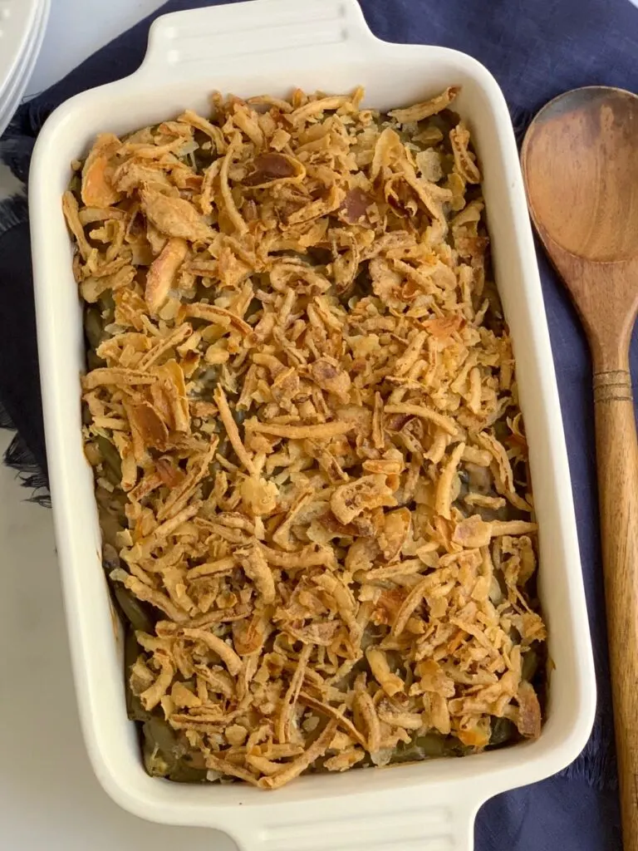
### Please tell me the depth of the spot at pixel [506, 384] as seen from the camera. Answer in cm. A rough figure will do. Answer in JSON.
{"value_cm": 57}

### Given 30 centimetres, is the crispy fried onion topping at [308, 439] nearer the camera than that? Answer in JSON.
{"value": false}

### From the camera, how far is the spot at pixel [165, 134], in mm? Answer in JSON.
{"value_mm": 582}

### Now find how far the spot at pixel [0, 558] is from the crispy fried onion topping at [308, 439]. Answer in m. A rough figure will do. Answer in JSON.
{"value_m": 0.17}

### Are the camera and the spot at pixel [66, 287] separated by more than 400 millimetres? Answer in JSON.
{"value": true}

